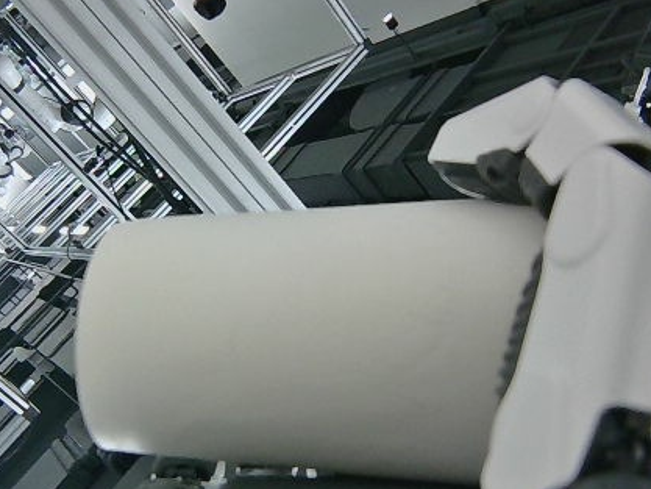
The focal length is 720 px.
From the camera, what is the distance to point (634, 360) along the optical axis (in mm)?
88

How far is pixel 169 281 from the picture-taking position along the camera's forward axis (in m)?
0.13

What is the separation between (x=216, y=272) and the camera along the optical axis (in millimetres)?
131

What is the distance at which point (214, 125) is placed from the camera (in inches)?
21.11

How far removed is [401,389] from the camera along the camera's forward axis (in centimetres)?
11.9

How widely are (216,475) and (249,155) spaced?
432 mm

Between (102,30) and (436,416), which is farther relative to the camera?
(102,30)

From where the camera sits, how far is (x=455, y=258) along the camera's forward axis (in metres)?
0.12

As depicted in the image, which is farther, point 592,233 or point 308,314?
point 308,314

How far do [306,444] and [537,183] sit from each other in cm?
5.8

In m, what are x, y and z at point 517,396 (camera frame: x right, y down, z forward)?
(0.025, 0.020, 0.097)

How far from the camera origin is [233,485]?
0.12 metres

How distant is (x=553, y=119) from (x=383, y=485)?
0.219ft

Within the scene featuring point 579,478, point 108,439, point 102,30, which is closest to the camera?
point 579,478

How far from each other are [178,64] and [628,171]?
0.47 m

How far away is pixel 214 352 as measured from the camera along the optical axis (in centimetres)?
12.6

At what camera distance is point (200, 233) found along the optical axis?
139 mm

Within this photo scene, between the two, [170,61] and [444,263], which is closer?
[444,263]

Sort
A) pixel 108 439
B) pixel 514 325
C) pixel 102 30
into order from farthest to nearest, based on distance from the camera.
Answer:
pixel 102 30 → pixel 108 439 → pixel 514 325

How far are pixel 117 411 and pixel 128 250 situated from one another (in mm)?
31

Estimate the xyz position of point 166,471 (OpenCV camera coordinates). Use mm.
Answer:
(-30, 43, 136)

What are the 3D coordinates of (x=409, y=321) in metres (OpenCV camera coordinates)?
(0.014, 0.013, 0.120)

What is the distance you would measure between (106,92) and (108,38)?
3.8cm
